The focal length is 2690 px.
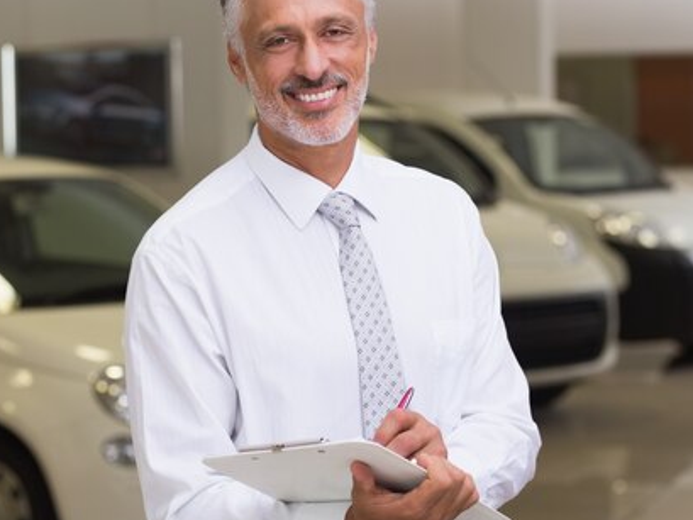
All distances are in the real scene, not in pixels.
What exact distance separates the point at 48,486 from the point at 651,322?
799 centimetres

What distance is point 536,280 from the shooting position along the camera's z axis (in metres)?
13.4

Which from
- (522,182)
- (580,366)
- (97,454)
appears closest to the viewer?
(97,454)

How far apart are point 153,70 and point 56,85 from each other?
1.94 ft

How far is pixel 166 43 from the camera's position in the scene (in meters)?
14.7

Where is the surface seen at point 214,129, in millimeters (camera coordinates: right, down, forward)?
(-724, -715, 14749)

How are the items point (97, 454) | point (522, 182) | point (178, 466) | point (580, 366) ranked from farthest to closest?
point (522, 182) → point (580, 366) → point (97, 454) → point (178, 466)

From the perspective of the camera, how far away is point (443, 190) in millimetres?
3681

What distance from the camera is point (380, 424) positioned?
3.41 meters

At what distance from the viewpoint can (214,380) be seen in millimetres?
3346

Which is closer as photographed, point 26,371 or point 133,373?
point 133,373

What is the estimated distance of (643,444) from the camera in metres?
13.1

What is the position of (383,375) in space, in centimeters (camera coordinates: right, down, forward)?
(5, 15, 342)

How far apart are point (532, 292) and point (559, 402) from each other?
1.94m

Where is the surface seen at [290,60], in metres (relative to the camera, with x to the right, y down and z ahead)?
(-0.07, -0.25, 3.35)

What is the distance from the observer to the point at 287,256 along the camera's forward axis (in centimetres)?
346

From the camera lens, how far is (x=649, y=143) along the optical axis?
1059 inches

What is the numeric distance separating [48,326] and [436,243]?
5.53 meters

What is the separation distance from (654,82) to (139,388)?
77.5 feet

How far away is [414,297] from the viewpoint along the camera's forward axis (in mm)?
3532

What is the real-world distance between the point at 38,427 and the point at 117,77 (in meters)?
6.48

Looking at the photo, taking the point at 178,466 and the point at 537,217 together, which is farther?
the point at 537,217

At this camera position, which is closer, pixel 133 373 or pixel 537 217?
pixel 133 373
